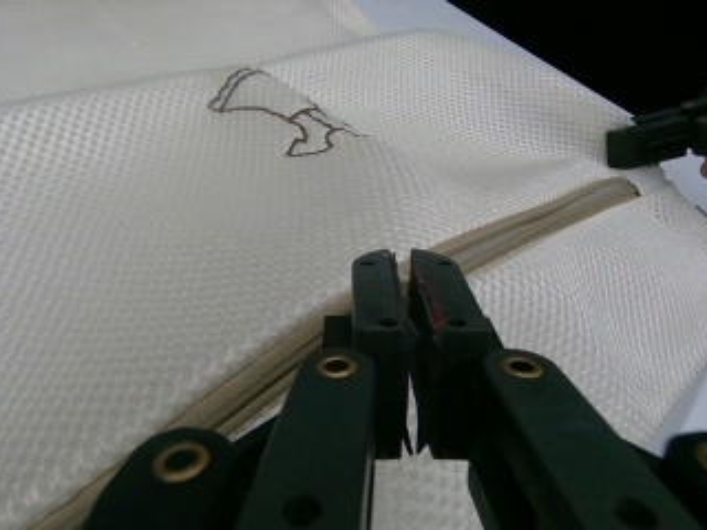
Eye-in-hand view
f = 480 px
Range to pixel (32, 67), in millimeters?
Approximately 265 millimeters.

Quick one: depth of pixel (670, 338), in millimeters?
Approximately 214 millimeters.

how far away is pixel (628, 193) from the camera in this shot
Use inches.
Approximately 10.1 inches.

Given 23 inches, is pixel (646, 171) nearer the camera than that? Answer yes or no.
Yes.

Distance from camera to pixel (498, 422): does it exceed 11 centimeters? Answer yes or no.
No.

